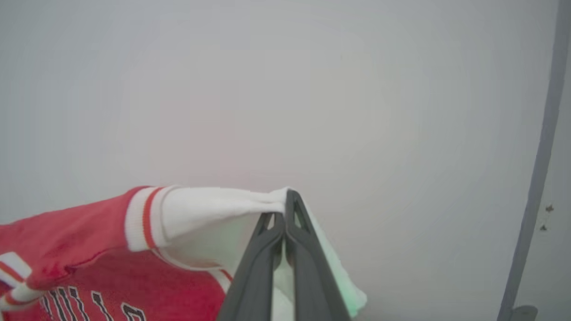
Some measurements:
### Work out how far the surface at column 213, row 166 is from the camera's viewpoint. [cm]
35.9

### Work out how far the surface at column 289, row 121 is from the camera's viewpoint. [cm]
31.8

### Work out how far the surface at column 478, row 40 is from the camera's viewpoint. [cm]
25.6

